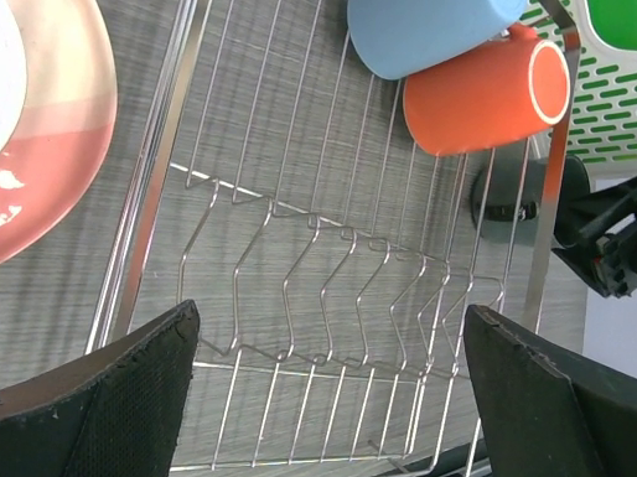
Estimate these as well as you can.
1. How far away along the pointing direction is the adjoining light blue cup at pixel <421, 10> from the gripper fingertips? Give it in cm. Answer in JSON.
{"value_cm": 23.4}
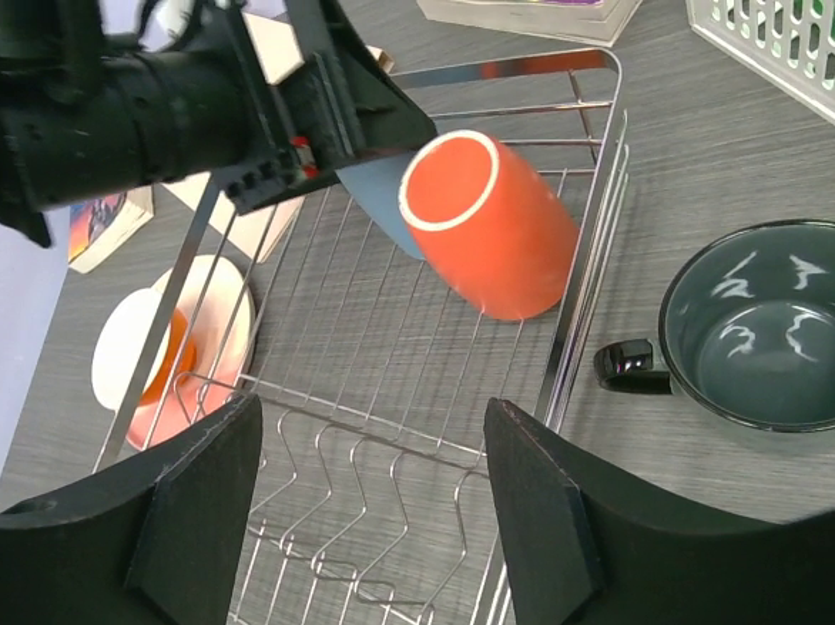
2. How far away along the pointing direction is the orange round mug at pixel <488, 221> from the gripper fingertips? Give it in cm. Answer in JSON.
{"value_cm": 14.0}
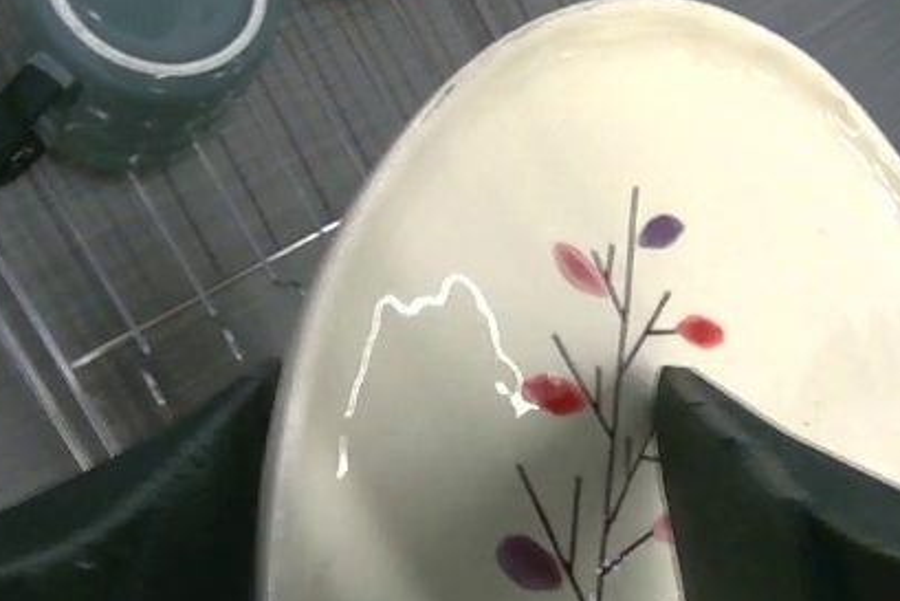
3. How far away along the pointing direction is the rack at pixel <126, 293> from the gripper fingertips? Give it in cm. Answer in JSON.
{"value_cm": 14.5}
